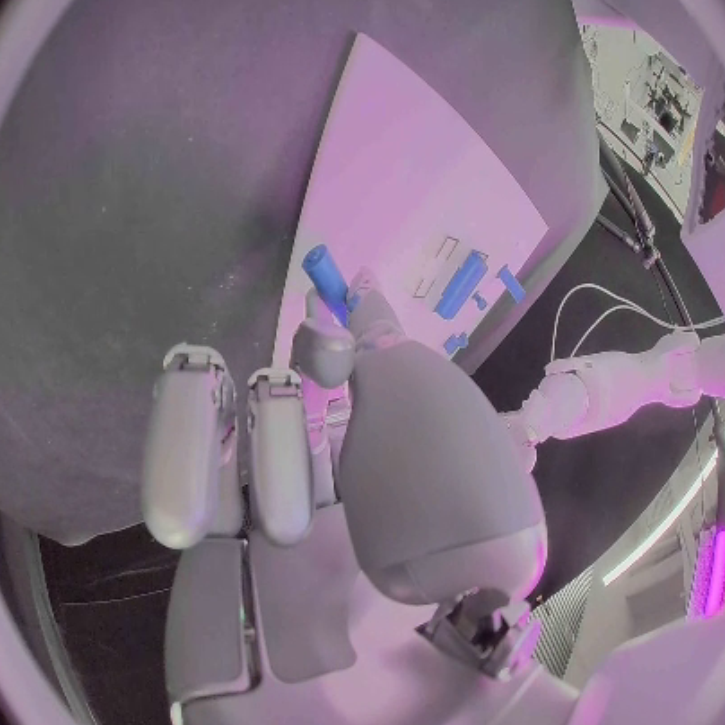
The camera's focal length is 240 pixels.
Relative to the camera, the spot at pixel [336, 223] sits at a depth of 13.2 cm.
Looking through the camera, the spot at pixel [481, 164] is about 15.0 cm away.
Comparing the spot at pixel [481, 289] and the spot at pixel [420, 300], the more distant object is the spot at pixel [481, 289].
